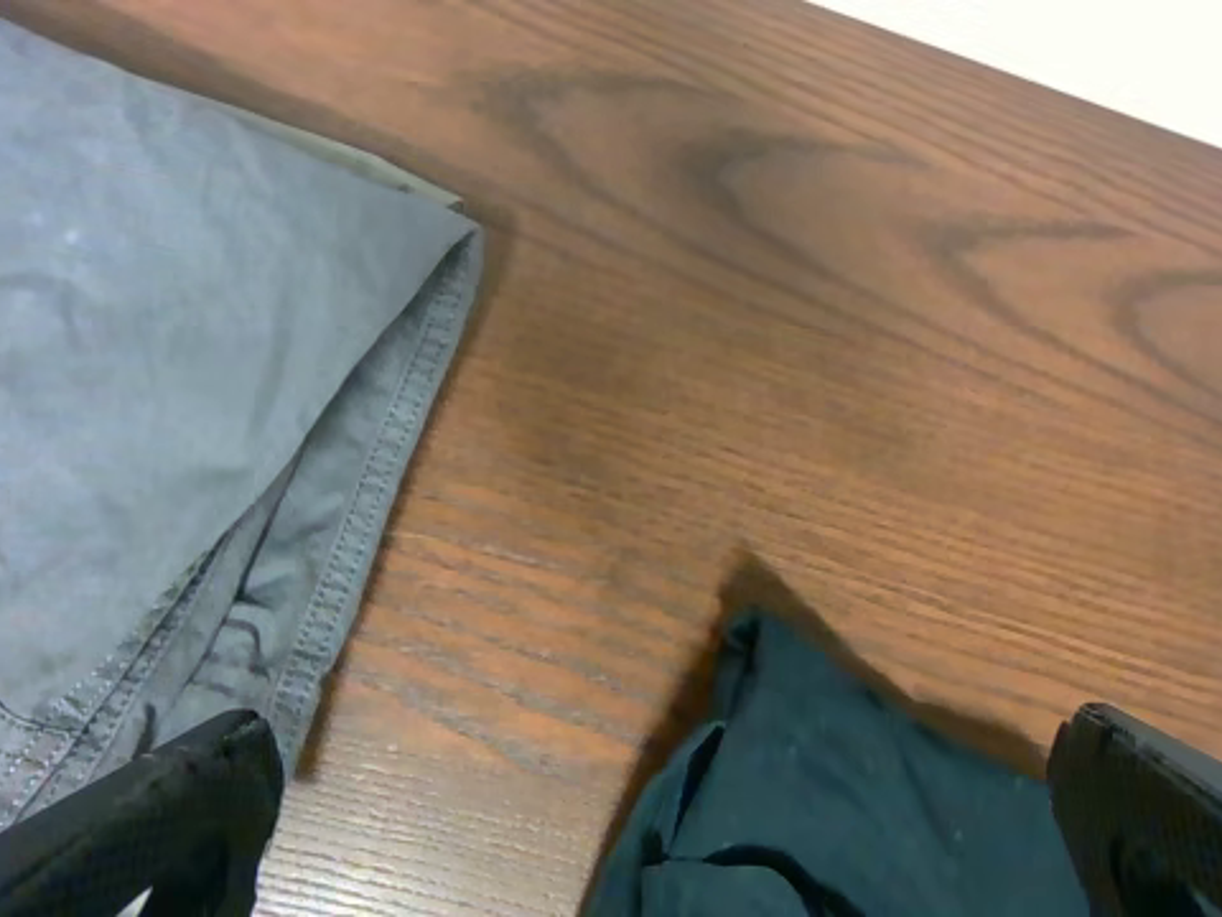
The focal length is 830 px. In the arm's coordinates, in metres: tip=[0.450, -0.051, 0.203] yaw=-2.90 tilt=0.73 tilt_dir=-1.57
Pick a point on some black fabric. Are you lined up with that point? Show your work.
Black fabric: at (818, 811)
Spot straight below the gripper: (539, 693)
Gap right in the image ≈ 0.102 m
Gap up in the image ≈ -0.041 m
Image right, in the arm's axes = (cos(yaw), sin(yaw)) = (cos(-2.90), sin(-2.90)) = (-0.971, -0.239)
Image up, in the arm's axes = (-sin(yaw), cos(yaw)) = (0.239, -0.971)
Move = gap right × image right + gap up × image up = 0.102 × (-0.971, -0.239) + (-0.041) × (0.239, -0.971) = (-0.109, 0.015) m
Target = tip + move = (0.450, -0.051) + (-0.109, 0.015) = (0.341, -0.036) m
Distance to move = √((-0.109)² + 0.015²) = 0.110 m
Lined up (within 0.02 m)? 0.110 ≥ 0.02, so no
